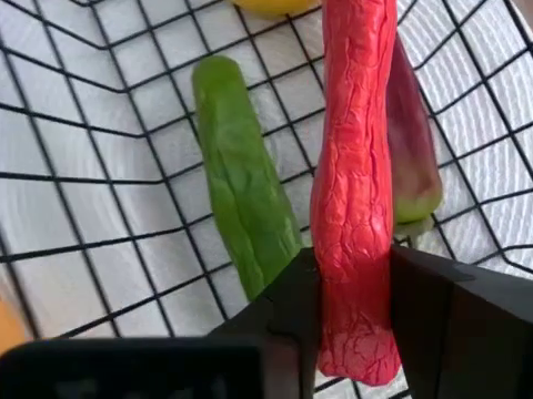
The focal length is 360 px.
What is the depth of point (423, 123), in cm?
17.8
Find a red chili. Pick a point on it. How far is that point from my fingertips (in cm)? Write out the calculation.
Where the fingertips would meet: at (352, 260), depth ≈ 10.9 cm
Red chili: at (351, 195), depth ≈ 9.2 cm
Ahead = object depth - fingertip depth = 9.2 - 10.9 = -1.7 cm
Right of the fingertips ≈ -0.2 cm
Down from the fingertips ≈ -2.0 cm
Straight-line distance = √(ahead² + right² + down²) = √((-1.7)² + (-0.2)² + (-2.0)²) = 2.6 cm
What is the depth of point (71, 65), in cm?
20.8
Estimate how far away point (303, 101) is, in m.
0.210
